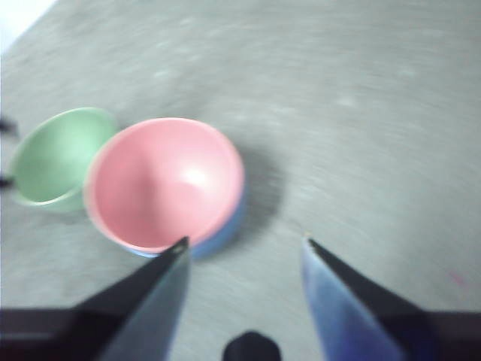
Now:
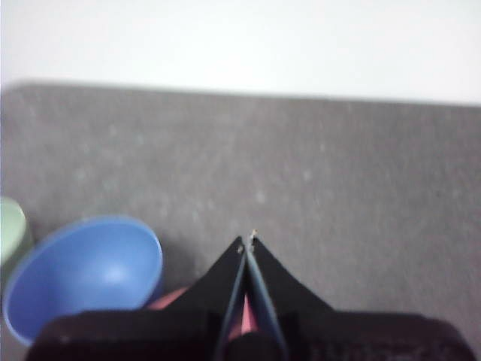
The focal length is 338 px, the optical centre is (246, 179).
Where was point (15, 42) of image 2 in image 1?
out of view
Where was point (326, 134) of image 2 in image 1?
[443, 12]
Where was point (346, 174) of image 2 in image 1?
[462, 69]
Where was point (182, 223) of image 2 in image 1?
[260, 130]
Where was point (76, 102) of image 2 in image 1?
out of view
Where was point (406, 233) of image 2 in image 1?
out of view
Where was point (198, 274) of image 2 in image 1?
[275, 185]
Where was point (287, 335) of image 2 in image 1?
on the gripper
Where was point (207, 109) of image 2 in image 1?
out of view
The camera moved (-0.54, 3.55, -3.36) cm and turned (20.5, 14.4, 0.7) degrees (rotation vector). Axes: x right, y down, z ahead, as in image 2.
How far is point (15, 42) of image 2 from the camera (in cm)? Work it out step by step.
In image 1: out of view, so can't triangulate
Estimated depth ≈ 86.8 cm
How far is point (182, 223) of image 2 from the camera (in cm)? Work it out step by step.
In image 1: (260, 130)
Lens distortion: small
With the camera's turn undone = (260, 130) rotated by (-20.5, -14.4, -0.7) degrees = (173, 254)
Shift in y = 254 - 223 = 31 px
Pixels from centre = 254 - 179 = 75 px
Depth = (focal length × move down - pixels from centre × move ahead) / shift = (338 × 3.55 - 75 × (-3.36)) / 31 = (1199.9 - (-252)) / 31 = 1451.9 / 31 = 46.8 cm
